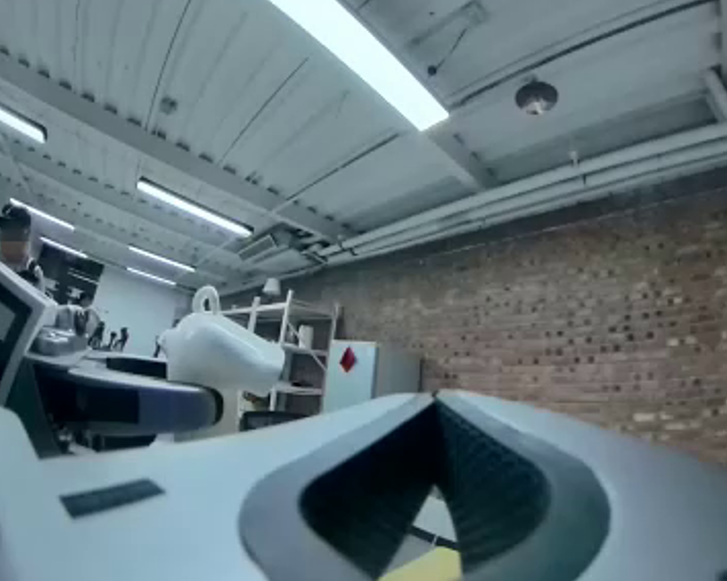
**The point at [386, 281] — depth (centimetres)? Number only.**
302.2

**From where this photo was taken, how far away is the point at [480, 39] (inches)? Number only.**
43.4

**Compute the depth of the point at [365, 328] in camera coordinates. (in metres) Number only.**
3.087

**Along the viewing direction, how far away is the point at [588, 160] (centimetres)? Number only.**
131.6

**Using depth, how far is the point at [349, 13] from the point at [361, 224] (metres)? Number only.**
2.482

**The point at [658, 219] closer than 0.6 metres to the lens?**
No.

